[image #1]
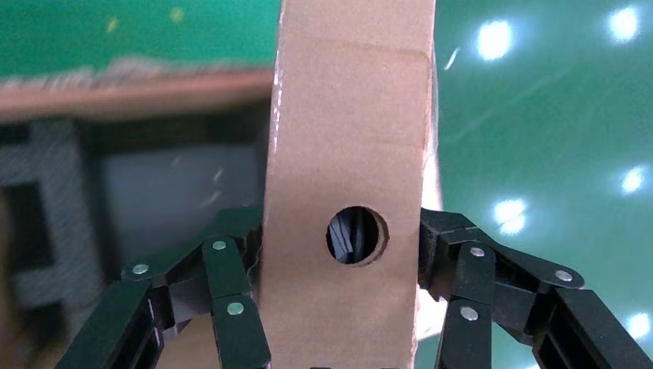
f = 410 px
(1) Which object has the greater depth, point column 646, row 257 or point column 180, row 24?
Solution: point column 646, row 257
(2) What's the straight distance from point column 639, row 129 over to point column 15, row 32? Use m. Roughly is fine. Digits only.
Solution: 0.93
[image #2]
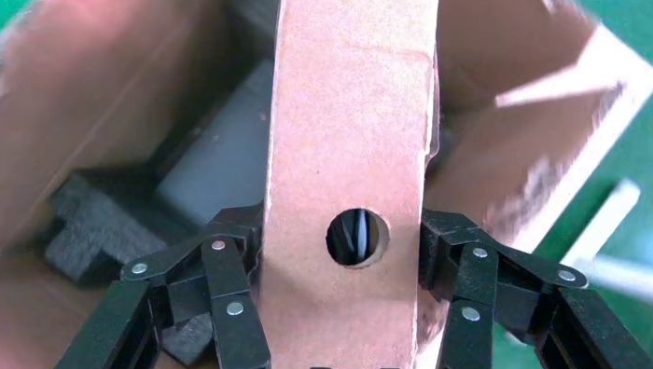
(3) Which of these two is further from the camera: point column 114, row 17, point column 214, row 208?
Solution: point column 214, row 208
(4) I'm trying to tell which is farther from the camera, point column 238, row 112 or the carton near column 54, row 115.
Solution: point column 238, row 112
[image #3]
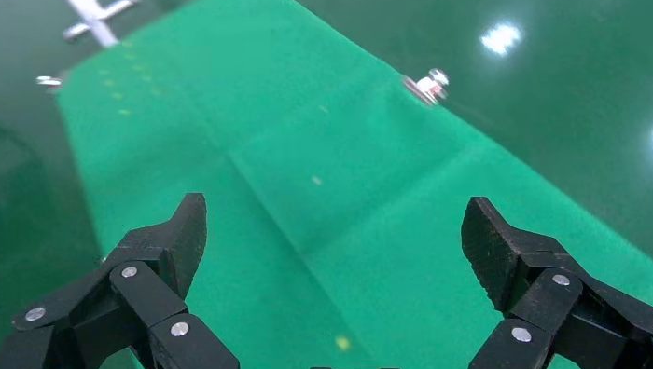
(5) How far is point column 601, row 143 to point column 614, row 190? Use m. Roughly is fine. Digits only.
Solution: 0.07
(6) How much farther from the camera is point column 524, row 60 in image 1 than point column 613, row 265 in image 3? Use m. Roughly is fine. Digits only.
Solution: 0.18
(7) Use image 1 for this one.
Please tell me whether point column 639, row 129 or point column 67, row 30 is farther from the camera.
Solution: point column 639, row 129
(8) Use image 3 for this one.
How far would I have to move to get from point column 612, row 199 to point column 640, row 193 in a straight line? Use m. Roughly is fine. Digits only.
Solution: 0.03
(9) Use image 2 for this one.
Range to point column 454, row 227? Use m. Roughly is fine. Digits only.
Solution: 0.13
